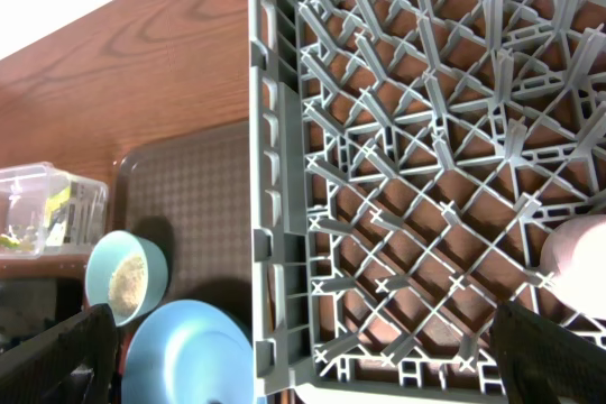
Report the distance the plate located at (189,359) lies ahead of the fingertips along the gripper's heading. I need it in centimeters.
25.2
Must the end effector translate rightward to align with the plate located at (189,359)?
No.
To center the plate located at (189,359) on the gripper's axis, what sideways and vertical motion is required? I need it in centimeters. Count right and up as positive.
(-14.6, -29.3)
